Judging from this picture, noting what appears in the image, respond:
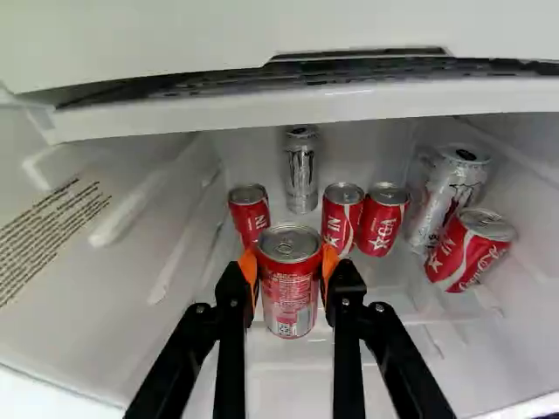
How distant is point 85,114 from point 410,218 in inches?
14.08

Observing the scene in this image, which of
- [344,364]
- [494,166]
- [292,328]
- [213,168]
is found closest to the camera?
[344,364]

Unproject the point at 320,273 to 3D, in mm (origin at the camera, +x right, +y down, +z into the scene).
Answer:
(28, 47, 177)

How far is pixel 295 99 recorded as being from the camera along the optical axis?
0.113 m

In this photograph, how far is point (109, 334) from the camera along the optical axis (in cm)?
15.2

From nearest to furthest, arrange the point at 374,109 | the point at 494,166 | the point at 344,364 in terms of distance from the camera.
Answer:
the point at 344,364 < the point at 374,109 < the point at 494,166

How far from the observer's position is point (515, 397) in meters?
0.229

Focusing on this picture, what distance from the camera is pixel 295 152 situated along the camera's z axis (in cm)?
34.3

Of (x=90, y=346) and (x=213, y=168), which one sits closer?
(x=90, y=346)

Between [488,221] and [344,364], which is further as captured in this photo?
[488,221]

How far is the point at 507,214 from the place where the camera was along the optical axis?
23.4 centimetres

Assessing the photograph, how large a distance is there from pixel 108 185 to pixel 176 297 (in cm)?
14.2

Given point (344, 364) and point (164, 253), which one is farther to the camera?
point (164, 253)

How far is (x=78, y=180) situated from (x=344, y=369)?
0.193 metres

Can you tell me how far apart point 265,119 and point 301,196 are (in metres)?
0.261

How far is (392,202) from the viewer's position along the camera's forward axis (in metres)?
0.272

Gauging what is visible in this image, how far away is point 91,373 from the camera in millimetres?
136

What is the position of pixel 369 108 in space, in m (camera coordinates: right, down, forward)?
(0.045, -0.061, 0.115)

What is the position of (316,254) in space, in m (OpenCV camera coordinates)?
(0.023, 0.028, 0.166)

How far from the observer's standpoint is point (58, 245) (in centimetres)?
12.2

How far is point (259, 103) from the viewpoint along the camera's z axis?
0.114m

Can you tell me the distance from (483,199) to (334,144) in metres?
0.239

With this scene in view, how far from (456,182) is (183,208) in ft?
1.087
